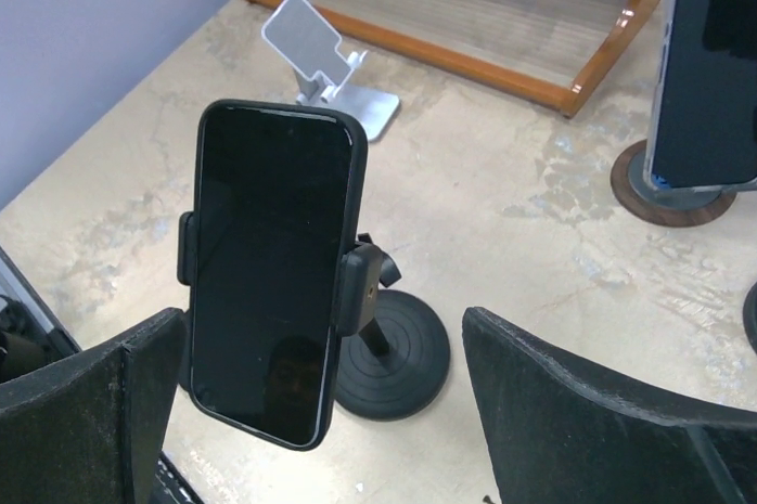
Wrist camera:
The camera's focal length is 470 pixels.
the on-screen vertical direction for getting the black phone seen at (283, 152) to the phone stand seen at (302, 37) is up
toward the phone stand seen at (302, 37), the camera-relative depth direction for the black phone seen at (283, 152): farther
